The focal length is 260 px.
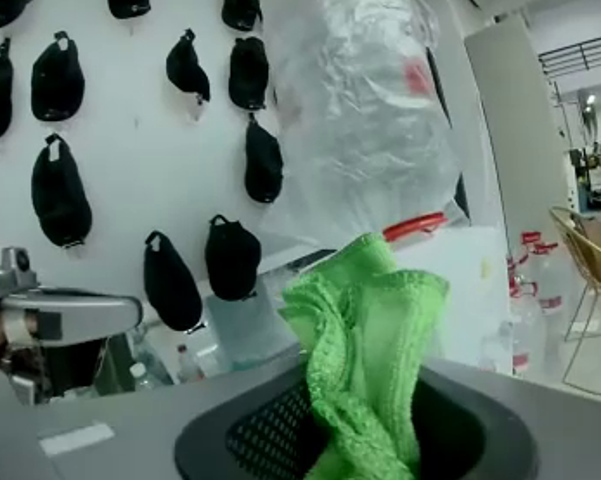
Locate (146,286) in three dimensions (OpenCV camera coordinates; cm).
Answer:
(-39.9, 12.0, 65.1)

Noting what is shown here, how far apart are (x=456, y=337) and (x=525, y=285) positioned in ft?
2.790

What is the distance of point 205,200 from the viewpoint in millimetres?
787

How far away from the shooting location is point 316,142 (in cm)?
32.3

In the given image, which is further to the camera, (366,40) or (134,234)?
(134,234)

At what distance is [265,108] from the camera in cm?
88.7

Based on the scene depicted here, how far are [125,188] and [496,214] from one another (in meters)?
1.898

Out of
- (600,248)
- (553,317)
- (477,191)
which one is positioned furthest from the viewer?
(477,191)

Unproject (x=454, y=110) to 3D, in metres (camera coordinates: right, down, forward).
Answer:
(1.023, -0.899, 1.458)

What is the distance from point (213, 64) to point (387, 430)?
1019mm

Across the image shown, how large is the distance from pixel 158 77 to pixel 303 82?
0.640 meters

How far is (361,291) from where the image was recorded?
0.093 m

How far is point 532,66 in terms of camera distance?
38.10 inches

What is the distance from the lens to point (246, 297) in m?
0.823

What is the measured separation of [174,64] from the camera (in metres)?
0.680

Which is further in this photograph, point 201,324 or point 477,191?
point 477,191

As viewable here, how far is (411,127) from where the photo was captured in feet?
0.976
